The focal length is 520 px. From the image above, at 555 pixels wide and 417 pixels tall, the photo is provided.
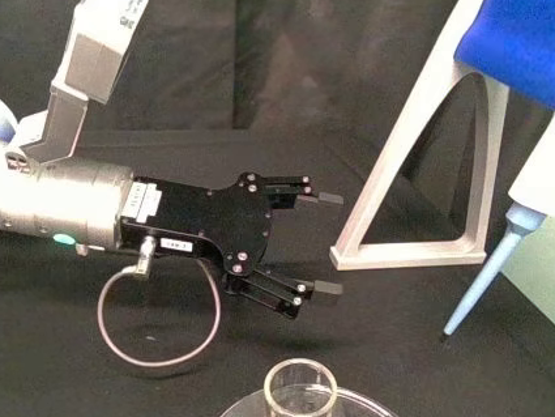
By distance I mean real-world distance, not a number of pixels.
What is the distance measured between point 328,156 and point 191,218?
436 mm

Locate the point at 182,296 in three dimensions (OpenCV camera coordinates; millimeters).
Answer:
(-83, 76, 440)

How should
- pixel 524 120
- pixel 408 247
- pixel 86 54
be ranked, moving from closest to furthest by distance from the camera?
pixel 86 54
pixel 408 247
pixel 524 120

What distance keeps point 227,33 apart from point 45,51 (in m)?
0.241

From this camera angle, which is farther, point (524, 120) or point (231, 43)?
point (524, 120)

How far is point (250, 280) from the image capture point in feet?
1.063

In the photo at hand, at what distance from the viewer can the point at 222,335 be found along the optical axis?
0.407 metres

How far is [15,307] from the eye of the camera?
403 mm

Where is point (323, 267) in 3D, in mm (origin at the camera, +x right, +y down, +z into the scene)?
(45, 58, 507)

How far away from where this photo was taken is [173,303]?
1.407ft

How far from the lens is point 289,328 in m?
0.424

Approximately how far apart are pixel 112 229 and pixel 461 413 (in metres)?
0.283

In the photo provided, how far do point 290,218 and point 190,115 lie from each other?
10.91 inches

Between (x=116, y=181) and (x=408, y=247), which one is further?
(x=408, y=247)

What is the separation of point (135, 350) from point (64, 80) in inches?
8.46

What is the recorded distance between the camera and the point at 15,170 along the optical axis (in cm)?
30.9

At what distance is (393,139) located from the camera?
0.459 meters

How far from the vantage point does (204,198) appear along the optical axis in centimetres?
35.2

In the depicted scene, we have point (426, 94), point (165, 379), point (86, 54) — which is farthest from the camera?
point (426, 94)

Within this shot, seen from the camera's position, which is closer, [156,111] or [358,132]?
[156,111]

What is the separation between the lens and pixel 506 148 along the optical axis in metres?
0.832

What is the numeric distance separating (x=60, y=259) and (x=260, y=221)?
22.6cm

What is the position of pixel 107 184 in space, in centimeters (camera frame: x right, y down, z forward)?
(-10.9, -1.5, 32.6)
